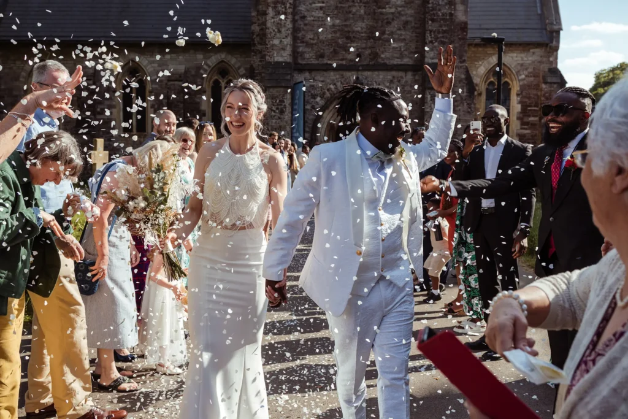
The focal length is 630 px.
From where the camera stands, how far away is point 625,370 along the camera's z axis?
4.75ft

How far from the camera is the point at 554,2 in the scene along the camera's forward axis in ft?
89.4

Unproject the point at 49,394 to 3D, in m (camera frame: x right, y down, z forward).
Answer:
(-2.01, 1.40, 4.75)

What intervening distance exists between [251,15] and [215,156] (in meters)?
21.5

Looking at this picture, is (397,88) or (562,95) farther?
(397,88)

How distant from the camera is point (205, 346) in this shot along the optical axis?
413cm

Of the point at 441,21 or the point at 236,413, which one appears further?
the point at 441,21

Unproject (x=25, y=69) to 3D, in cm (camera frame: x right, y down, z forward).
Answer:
(-1263, -615, 2744)

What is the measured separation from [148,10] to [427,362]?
84.1 feet

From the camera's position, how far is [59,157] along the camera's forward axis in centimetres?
400

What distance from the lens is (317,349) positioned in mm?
6391

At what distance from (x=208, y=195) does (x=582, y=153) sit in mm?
3027

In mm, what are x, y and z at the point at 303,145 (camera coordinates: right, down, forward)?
(-370, -2356, 22938)

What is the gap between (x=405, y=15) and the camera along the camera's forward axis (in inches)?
904

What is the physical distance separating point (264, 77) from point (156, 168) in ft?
61.9

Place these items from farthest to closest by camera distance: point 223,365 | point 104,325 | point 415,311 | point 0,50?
point 0,50, point 415,311, point 104,325, point 223,365

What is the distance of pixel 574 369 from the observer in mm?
1675

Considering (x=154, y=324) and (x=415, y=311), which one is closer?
(x=154, y=324)

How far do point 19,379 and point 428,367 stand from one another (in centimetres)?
350

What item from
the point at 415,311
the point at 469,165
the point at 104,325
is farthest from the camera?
the point at 415,311

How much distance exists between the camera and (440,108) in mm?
4262

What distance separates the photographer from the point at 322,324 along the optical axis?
7.39 metres

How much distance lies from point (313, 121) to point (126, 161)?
1842cm
